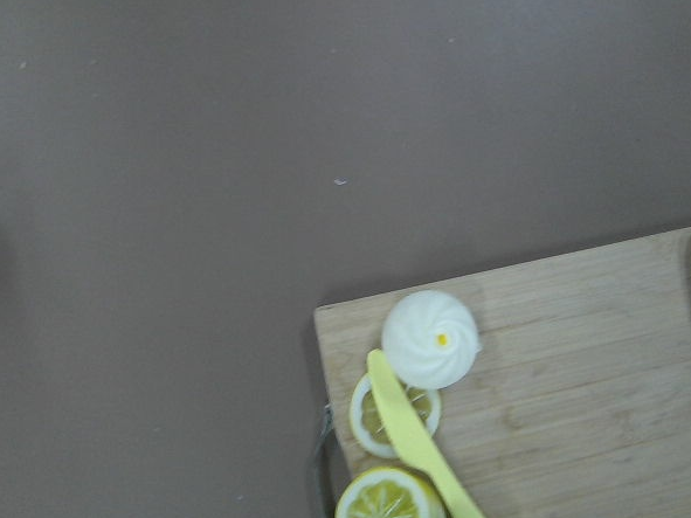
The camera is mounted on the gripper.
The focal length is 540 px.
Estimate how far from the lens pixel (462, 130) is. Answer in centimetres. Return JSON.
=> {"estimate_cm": 38.9}
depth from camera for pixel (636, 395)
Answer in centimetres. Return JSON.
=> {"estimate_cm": 36.6}
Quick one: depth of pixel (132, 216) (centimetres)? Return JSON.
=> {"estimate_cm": 36.4}
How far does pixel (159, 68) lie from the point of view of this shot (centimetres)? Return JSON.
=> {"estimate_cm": 37.5}
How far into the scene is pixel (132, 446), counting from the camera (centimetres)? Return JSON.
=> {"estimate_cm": 35.1}
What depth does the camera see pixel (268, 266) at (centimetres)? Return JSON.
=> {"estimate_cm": 36.9}
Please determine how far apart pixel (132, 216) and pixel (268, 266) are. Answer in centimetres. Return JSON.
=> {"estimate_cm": 9.7}
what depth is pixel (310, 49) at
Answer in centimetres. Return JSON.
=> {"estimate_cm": 38.5}
